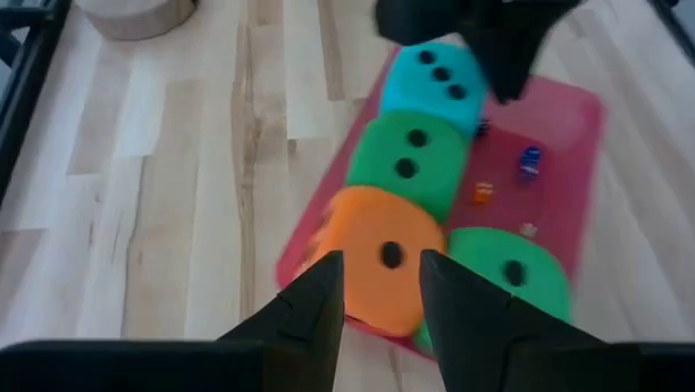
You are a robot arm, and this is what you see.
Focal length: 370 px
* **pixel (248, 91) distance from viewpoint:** 40.0 cm
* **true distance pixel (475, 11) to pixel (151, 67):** 35.7 cm
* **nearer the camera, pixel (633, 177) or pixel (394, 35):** Pixel (394, 35)
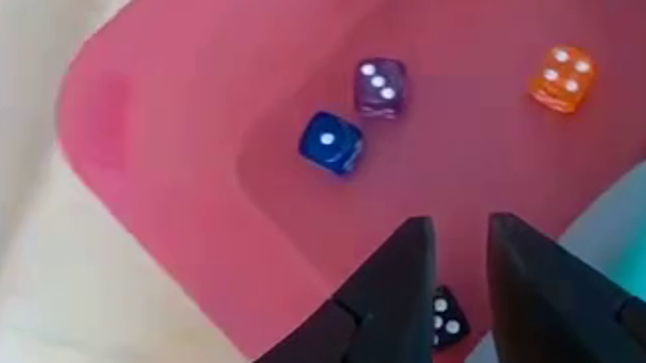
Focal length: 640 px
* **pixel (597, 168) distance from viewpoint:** 16.2 cm
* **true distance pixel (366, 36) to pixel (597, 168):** 7.2 cm
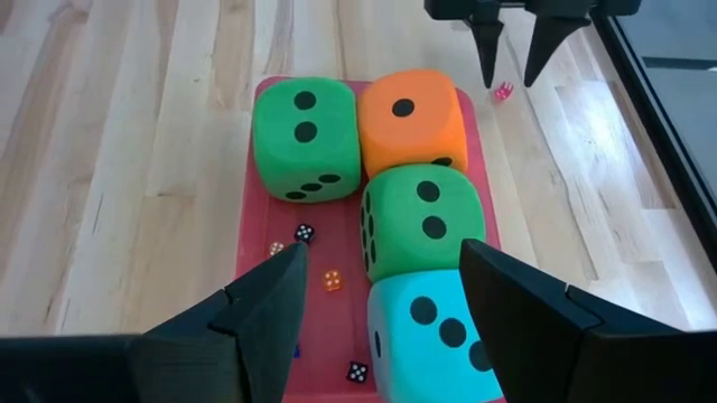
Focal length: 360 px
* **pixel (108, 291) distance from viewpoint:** 28.2 cm
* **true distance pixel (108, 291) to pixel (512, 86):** 45.0 cm
